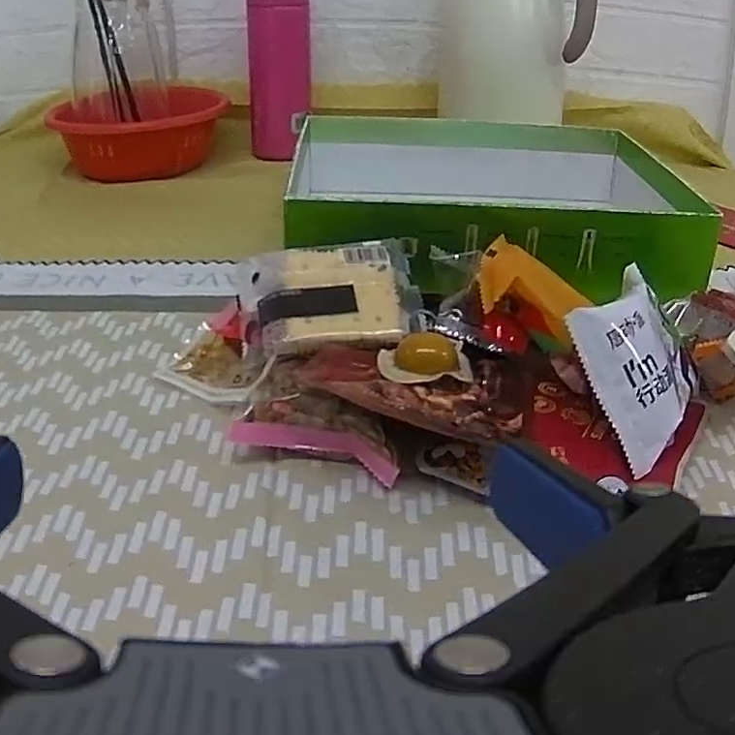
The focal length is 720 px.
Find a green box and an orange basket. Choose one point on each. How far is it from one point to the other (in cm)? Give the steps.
Green box: at (470, 173), depth: about 60.8 cm
Orange basket: at (157, 147), depth: about 65.7 cm
Gap in the image plane: about 27.9 cm
Depth gap = 65.7 - 60.8 = 4.9 cm
Distance = sqrt(gap in the image plane^2 + depth gap^2) = sqrt(27.9^2 + 4.9^2) = 28.3 cm
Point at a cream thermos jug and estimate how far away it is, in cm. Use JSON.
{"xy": [507, 51], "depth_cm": 63.9}
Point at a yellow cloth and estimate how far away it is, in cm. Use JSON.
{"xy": [17, 199], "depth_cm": 63.8}
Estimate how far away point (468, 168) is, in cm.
60.6
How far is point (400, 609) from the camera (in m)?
0.239
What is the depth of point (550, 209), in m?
0.403
